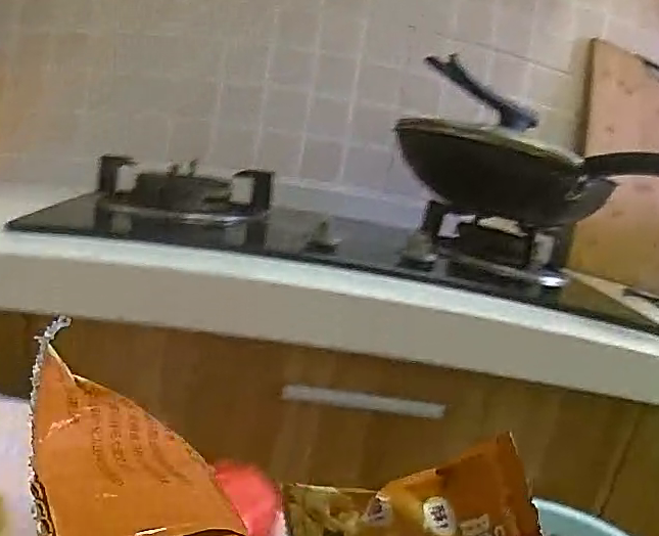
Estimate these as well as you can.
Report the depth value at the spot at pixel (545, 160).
approximately 69.0 centimeters
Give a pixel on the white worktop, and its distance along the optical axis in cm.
(145, 264), 48.6 centimeters
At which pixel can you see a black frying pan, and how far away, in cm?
(505, 167), 71.8 centimeters
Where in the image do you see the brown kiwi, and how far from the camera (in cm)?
not in frame
